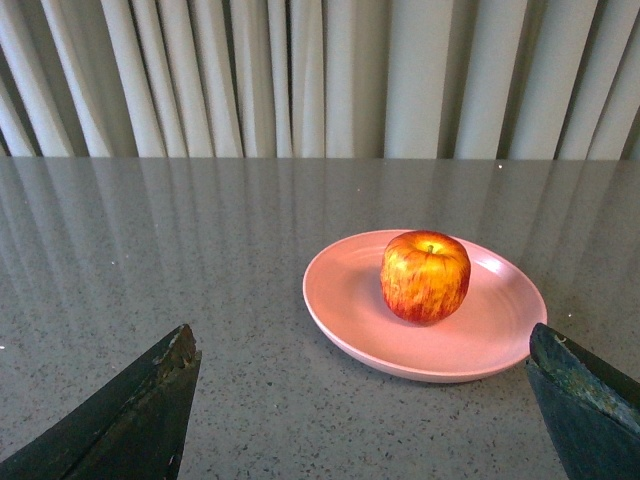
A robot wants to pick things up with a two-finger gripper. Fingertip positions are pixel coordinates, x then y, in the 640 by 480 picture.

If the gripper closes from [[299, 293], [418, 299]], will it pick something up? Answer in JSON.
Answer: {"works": false, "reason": "finger_hits_object"}

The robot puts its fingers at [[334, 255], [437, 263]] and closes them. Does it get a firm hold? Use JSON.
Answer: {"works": false, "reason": "finger_hits_object"}

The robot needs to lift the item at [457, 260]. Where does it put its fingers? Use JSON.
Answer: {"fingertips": [[368, 271], [482, 290]]}

